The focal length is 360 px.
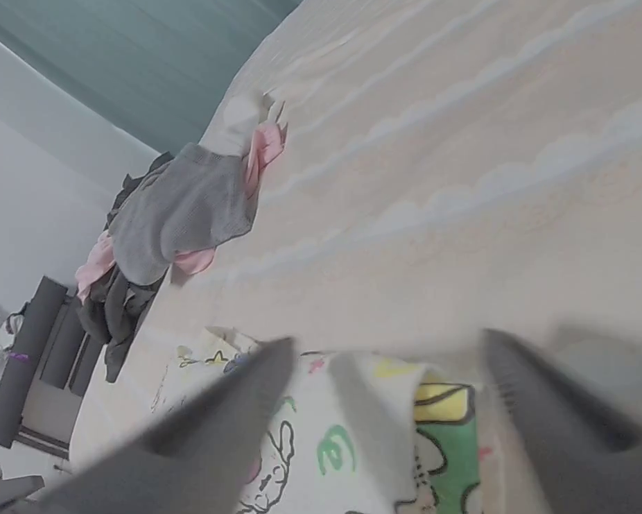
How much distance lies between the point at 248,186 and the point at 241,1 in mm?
1381

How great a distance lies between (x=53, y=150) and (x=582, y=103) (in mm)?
2697

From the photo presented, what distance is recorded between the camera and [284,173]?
1.146 feet

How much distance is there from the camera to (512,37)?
0.506 ft

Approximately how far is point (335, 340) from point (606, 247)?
132mm

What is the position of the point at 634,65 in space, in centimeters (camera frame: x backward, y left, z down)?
(-9.2, -12.1, -6.7)

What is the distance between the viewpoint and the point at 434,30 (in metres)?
0.227

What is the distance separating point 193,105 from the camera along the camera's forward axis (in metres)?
1.956

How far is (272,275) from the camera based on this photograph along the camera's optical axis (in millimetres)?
274

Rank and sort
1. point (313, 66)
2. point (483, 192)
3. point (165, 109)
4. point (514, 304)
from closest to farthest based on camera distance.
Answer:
point (514, 304) → point (483, 192) → point (313, 66) → point (165, 109)

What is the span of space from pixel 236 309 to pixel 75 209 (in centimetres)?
235.1

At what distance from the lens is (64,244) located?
80.88 inches

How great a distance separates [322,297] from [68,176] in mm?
2511

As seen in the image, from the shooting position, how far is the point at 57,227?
2.033m

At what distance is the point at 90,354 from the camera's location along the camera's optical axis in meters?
1.922

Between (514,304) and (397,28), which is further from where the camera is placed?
(397,28)

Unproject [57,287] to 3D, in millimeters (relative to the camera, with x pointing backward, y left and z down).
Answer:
(-1936, 1530, 254)

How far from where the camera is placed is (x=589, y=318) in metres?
0.092

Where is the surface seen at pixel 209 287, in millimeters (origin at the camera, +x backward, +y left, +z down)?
(-392, 120, 35)

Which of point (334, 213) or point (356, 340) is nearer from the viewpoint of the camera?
point (356, 340)

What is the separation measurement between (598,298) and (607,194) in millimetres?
36

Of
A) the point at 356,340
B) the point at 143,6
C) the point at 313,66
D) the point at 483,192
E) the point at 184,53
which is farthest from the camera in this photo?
the point at 184,53

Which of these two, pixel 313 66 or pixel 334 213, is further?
pixel 313 66
